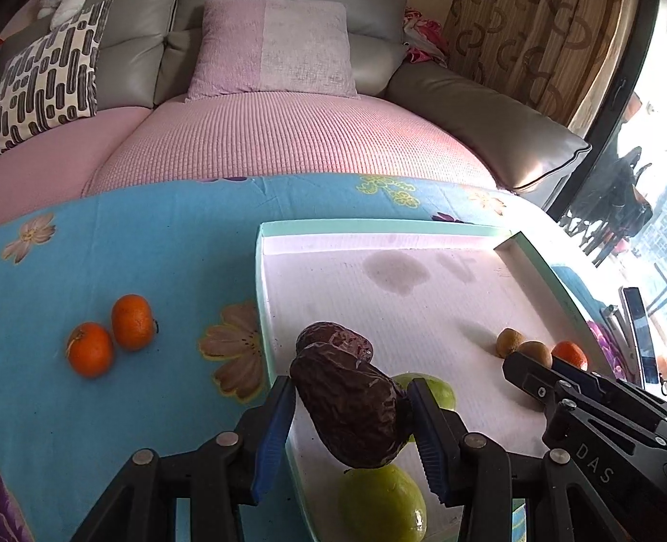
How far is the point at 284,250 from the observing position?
234 millimetres

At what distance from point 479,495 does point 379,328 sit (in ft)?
0.513

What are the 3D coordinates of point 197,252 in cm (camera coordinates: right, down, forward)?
(-11.1, -1.7, 22.4)

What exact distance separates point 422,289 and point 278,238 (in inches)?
4.90

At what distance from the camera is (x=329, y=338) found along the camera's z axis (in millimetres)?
154

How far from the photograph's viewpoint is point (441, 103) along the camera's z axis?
2.182ft

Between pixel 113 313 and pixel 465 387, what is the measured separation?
23.8 cm

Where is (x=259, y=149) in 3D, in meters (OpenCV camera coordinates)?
(-0.101, -0.168, 0.373)

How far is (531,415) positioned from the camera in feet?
0.550

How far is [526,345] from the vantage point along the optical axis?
14.8 centimetres

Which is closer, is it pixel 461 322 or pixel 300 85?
pixel 461 322

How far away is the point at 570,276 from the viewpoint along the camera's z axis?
1.029 ft

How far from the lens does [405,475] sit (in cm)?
10.8

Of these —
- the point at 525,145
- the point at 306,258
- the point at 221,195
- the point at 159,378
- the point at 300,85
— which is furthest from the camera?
the point at 300,85

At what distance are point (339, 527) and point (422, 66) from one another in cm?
110.3

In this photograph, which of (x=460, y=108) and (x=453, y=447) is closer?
(x=453, y=447)

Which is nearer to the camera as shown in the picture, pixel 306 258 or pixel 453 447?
pixel 453 447

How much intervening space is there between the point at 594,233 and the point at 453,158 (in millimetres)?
1283

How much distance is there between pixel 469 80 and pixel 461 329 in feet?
2.808

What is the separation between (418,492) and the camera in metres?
0.101

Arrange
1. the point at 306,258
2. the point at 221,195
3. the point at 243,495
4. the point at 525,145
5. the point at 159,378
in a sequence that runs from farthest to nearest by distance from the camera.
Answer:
the point at 525,145
the point at 221,195
the point at 306,258
the point at 159,378
the point at 243,495

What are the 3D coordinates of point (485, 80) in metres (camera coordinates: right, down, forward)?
(0.573, -0.770, 0.867)

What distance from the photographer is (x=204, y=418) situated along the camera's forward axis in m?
0.139
